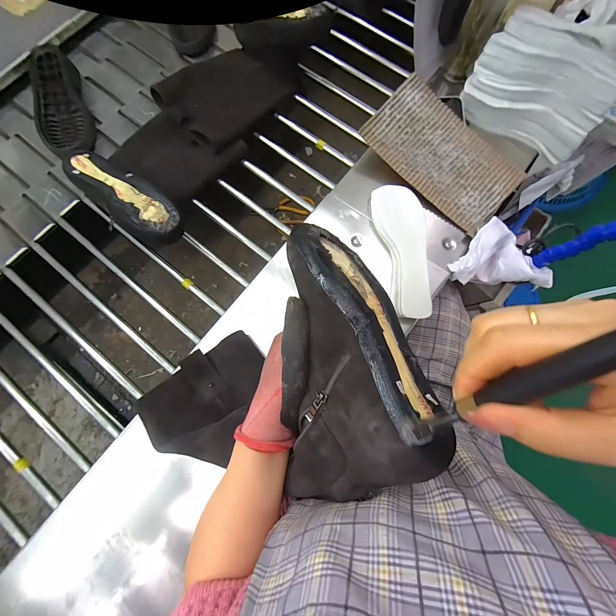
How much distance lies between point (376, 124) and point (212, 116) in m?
0.30

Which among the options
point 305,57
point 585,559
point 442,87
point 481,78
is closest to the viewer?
point 585,559

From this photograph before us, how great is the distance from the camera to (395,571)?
0.595ft

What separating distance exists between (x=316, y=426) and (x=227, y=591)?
166mm

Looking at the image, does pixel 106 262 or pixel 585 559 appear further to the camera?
pixel 106 262

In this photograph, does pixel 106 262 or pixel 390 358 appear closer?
pixel 390 358

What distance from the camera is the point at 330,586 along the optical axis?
173 mm

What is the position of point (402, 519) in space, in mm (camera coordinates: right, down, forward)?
(72, 160, 210)

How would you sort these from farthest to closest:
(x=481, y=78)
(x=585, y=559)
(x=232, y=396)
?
1. (x=481, y=78)
2. (x=232, y=396)
3. (x=585, y=559)

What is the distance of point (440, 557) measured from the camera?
7.17 inches

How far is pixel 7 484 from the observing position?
1.958 feet

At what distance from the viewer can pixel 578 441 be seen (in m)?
0.12

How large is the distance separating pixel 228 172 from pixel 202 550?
2.039 feet

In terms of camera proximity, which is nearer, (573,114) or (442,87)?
(573,114)

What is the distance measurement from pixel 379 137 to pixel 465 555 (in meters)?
0.53

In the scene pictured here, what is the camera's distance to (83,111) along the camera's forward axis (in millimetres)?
564

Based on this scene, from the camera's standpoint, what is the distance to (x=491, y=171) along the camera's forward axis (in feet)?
1.51

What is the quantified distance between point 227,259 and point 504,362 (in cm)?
63.3

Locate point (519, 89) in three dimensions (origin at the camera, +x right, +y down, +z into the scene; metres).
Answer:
(0.338, -0.351, 0.444)

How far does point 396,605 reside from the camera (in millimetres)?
166

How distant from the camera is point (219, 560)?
0.27m

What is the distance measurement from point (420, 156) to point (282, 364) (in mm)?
427

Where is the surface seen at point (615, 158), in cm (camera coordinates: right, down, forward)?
(99.0, -48.3, 89.3)
